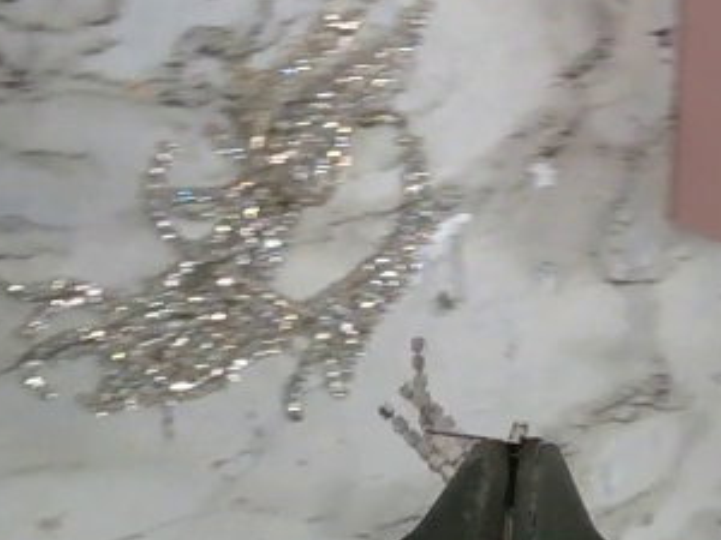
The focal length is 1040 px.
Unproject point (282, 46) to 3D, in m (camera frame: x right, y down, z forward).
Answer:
(-0.014, -0.043, 0.209)

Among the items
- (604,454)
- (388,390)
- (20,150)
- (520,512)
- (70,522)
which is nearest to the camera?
(520,512)

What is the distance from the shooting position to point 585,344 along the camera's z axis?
0.267 meters

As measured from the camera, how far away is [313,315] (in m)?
0.228

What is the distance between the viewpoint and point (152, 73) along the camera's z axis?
0.200 meters

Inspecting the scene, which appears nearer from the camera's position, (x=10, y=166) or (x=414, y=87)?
(x=10, y=166)

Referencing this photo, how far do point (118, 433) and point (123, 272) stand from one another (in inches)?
1.31

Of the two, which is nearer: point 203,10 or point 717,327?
point 203,10

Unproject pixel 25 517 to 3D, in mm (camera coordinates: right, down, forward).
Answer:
(-63, 48, 214)

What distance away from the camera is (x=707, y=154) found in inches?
9.82

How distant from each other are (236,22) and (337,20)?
0.020 metres

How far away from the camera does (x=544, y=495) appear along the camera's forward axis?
0.375 ft

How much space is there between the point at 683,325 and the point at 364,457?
0.332 feet

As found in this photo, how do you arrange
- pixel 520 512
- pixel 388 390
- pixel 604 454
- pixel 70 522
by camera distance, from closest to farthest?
pixel 520 512 → pixel 70 522 → pixel 388 390 → pixel 604 454

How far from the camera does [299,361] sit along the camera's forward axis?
0.230m

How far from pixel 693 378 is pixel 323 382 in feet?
0.388

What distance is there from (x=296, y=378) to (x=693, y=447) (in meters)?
0.135

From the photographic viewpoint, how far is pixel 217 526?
0.233m

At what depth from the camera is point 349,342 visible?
23.5 centimetres

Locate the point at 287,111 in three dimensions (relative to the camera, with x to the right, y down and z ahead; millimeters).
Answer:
(-13, -31, 212)

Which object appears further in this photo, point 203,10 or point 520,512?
point 203,10

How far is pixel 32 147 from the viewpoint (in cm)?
19.5
